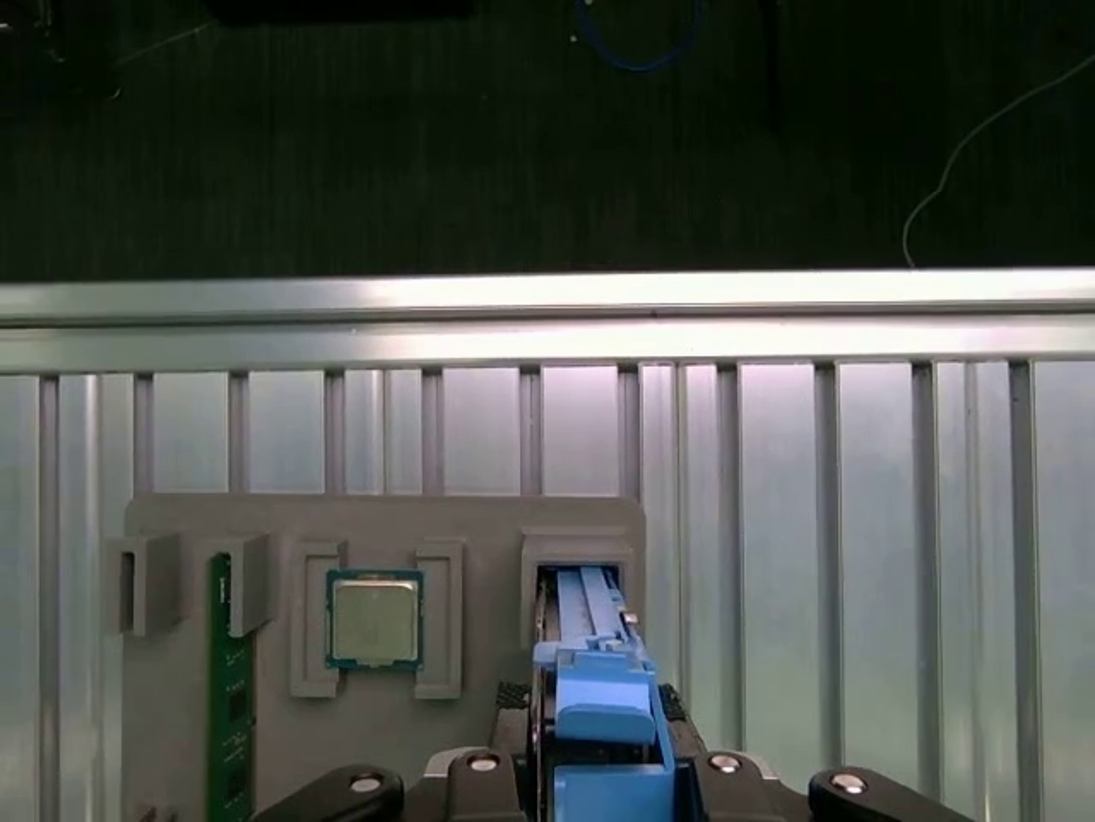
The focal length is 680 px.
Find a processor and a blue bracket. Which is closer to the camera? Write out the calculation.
Processor: at (375, 622), depth: about 25.2 cm
Blue bracket: at (597, 699), depth: about 11.7 cm
Depths: 11.7 < 25.2
Answer: blue bracket
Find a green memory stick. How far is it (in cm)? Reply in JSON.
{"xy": [221, 684], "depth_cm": 24.3}
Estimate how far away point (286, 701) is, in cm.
26.4
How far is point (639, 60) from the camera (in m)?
1.08
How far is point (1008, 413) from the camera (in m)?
0.27
